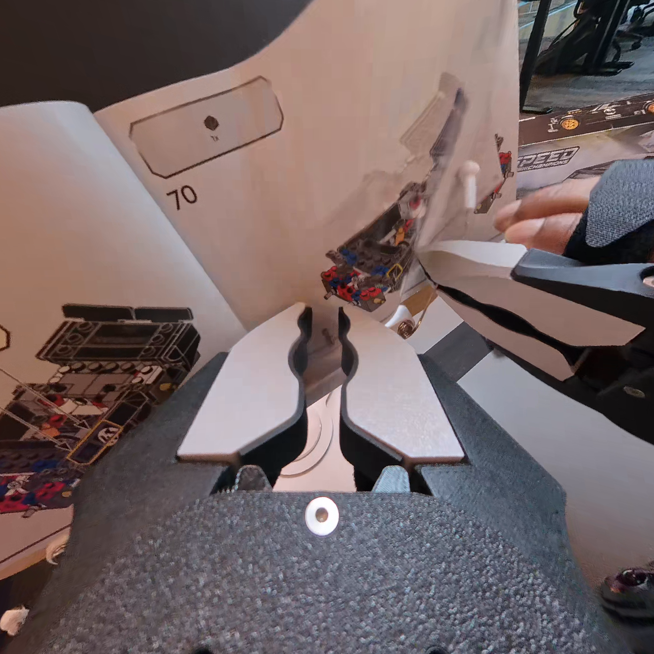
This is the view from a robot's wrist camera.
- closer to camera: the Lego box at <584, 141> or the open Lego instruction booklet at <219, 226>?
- The open Lego instruction booklet
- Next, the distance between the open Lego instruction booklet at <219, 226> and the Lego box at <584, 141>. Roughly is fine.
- 419 millimeters
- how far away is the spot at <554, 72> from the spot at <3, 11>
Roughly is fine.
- 4522 millimeters
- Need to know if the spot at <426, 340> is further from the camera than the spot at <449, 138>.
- Yes
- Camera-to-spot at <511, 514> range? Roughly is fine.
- 53 millimeters
